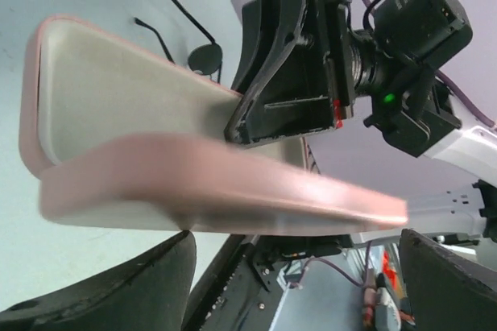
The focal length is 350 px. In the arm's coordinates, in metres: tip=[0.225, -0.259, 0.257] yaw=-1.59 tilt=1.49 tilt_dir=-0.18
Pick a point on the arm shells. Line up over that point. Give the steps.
Arm shells: at (489, 153)
Where the gripper would land: (3, 299)
Gap right in the image ≈ 0.242 m
Gap up in the image ≈ 0.162 m
Image right, in the arm's axes = (cos(yaw), sin(yaw)) = (cos(-1.59), sin(-1.59)) = (-0.019, -1.000)
Image up, in the arm's axes = (-sin(yaw), cos(yaw)) = (1.000, -0.019)
Move = gap right × image right + gap up × image up = 0.242 × (-0.019, -1.000) + 0.162 × (1.000, -0.019) = (0.157, -0.245) m
Target = tip + move = (0.225, -0.259) + (0.157, -0.245) = (0.382, -0.504) m
Distance to move = √(0.157² + (-0.245)²) = 0.291 m
Lined up before moving (within 0.02 m)? 0.291 ≥ 0.02, so no
